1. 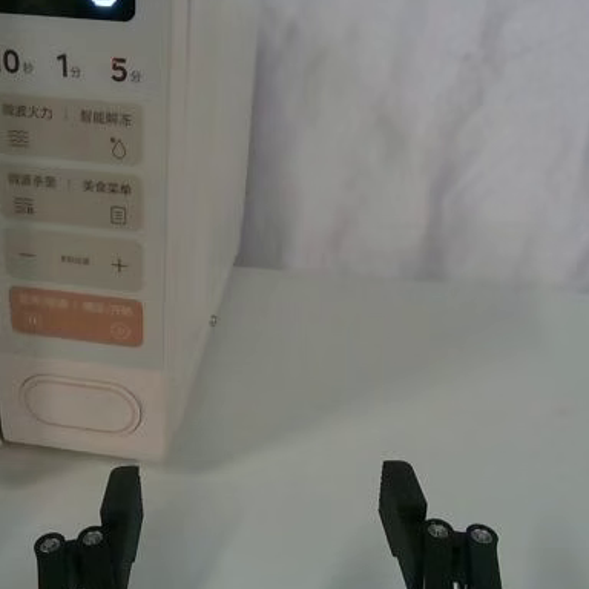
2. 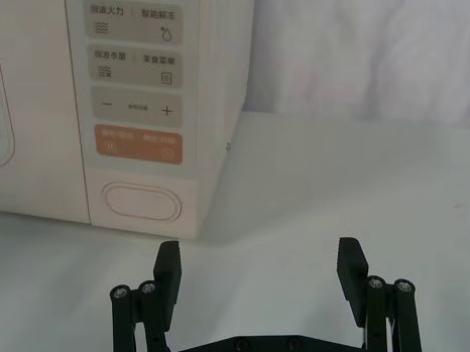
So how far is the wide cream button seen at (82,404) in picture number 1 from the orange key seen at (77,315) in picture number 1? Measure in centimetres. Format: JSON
{"result_cm": 4.7}
